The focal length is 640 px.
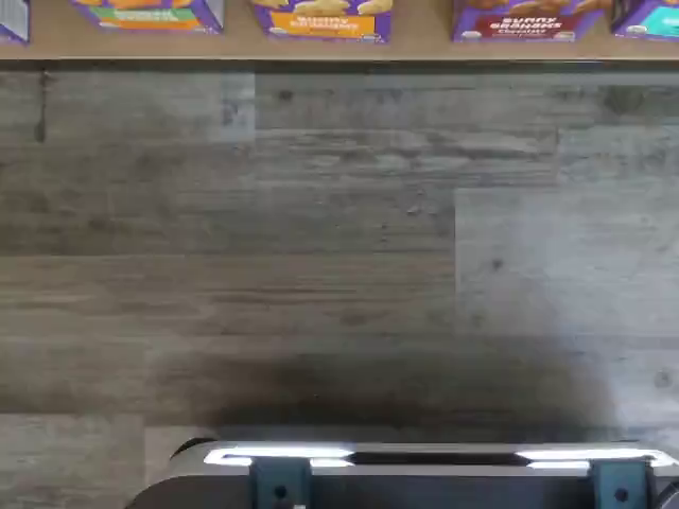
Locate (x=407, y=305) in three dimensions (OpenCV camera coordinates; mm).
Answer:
(74, 50, 795)

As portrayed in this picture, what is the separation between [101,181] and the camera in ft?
2.64

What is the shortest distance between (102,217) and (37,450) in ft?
1.00

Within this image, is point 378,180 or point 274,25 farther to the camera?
point 378,180

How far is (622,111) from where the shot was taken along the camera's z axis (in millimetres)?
786

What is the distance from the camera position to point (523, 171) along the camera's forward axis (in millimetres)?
789

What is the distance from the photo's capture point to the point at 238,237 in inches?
31.49

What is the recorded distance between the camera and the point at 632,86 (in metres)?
0.79

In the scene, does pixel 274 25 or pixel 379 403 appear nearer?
pixel 274 25

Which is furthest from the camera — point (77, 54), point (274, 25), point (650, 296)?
point (650, 296)

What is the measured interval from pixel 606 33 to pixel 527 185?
0.613 feet

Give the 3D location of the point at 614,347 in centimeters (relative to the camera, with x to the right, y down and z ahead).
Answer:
(32.7, 10.0, 79.0)

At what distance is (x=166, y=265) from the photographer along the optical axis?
803 mm

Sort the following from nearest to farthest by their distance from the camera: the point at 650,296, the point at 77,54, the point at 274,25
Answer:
the point at 274,25, the point at 77,54, the point at 650,296

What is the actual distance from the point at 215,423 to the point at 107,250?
0.838 feet

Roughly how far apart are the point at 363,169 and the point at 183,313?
0.29 meters

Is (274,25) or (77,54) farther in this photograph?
(77,54)

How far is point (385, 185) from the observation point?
79.4 centimetres

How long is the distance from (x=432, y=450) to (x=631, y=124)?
49.0 cm

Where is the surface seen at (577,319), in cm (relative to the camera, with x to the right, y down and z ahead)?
(28.2, 6.6, 79.0)

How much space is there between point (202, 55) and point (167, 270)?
263mm

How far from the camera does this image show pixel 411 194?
79.3cm

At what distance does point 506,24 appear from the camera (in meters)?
0.66
